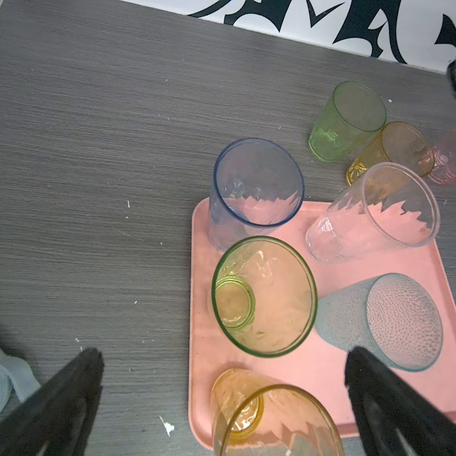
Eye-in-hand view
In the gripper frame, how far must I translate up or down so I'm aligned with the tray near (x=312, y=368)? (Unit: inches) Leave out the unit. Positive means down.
8.2

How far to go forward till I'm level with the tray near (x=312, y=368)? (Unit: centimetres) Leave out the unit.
14.1

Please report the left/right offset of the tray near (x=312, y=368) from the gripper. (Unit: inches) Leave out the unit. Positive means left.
-4.5

